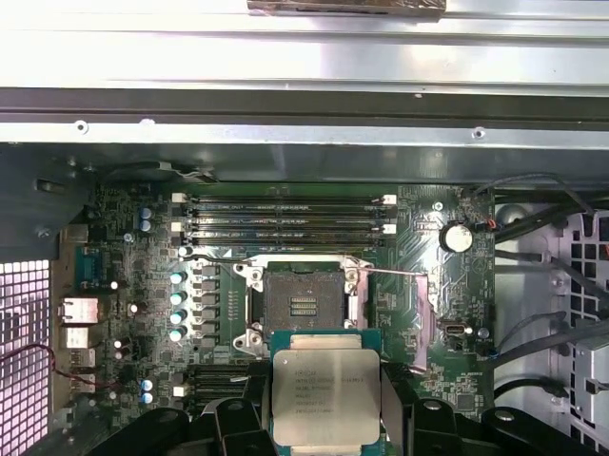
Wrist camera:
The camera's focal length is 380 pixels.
[request] Hey, which is nearer the camera, point x=186, y=134 or the black-framed motherboard socket at pixel x=303, y=306?
1) the black-framed motherboard socket at pixel x=303, y=306
2) point x=186, y=134
[reply] 2)
[request] How much is the distance from point x=419, y=338 to the black-framed motherboard socket at pixel x=303, y=306?
1) 91mm
2) 160mm
[reply] 1)
[request] distance camera the cpu at pixel x=324, y=400
1) 411mm
2) 244mm
3) 144mm
4) 693mm
[reply] 3)
[request] ok so point x=332, y=141 and point x=442, y=229, which one is further away from the camera in this shot
1) point x=332, y=141
2) point x=442, y=229
[reply] 2)
[request] What is the Euclidean distance between the cpu at pixel x=324, y=400 and point x=332, y=141?
1) 51mm
2) 98mm
[reply] 2)
